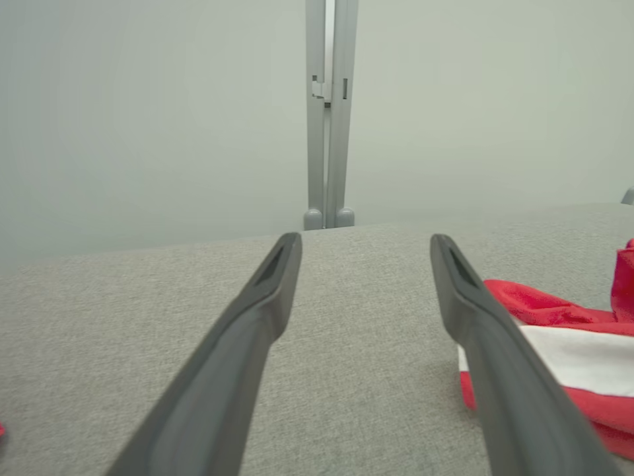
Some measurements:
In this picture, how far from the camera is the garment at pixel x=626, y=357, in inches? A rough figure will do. about 6 in
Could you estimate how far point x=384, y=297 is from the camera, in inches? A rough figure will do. about 11 in
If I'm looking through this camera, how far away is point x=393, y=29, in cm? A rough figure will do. about 52 cm
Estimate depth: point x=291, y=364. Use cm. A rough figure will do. about 22 cm
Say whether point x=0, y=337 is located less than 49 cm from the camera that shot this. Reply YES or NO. YES
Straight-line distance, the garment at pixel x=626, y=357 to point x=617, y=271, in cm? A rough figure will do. about 7 cm
